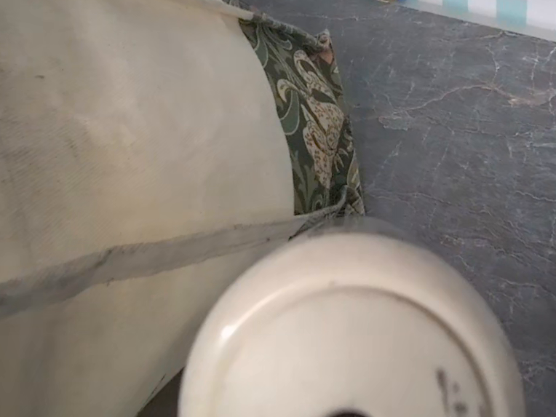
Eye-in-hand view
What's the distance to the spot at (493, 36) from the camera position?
37.5 cm

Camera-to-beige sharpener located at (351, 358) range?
6.5 cm

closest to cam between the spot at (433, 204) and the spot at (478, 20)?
the spot at (433, 204)

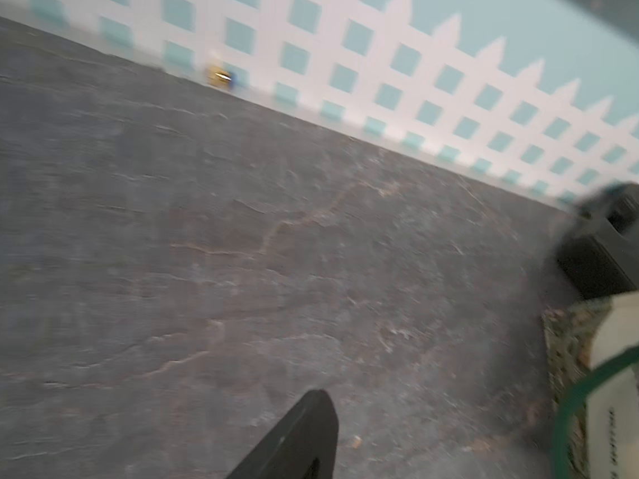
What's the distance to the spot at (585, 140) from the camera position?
48.9 cm

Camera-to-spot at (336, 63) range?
44.5 cm

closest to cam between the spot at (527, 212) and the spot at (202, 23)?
the spot at (202, 23)

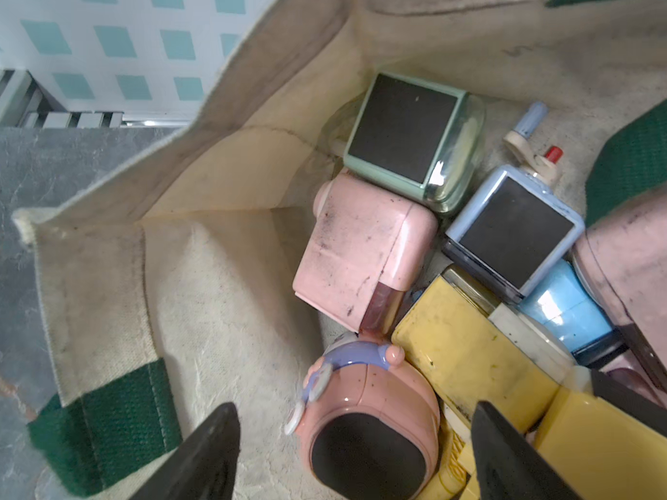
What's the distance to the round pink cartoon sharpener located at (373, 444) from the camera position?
15.0 cm

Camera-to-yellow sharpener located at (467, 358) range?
17.0 cm

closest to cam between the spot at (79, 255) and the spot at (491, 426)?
the spot at (491, 426)

